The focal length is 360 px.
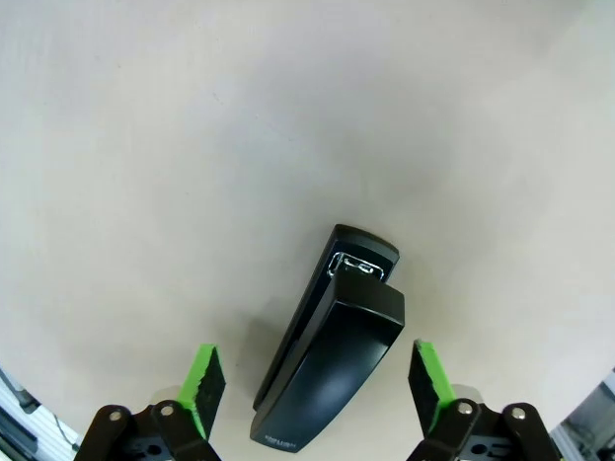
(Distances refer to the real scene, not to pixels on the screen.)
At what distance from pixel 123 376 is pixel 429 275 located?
7.79 inches

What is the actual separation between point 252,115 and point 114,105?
7.2 centimetres

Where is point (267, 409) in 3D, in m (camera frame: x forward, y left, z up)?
(0.152, 0.019, -0.083)

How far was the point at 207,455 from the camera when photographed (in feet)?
0.250

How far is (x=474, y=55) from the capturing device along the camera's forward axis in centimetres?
13.7

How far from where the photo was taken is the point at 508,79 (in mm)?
139

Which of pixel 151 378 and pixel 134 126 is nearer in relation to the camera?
pixel 134 126

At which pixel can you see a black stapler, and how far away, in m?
[332,350], 0.122 m

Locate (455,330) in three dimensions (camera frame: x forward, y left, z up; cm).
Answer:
(17.6, -7.9, -5.3)

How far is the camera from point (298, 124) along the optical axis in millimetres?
152

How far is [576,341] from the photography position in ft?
0.576

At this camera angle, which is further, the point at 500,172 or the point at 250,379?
the point at 250,379

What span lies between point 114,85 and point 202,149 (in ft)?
0.196

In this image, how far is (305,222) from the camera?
16.4 cm

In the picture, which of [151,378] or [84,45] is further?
[151,378]

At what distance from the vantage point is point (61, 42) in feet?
0.469

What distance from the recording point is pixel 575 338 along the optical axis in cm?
17.5
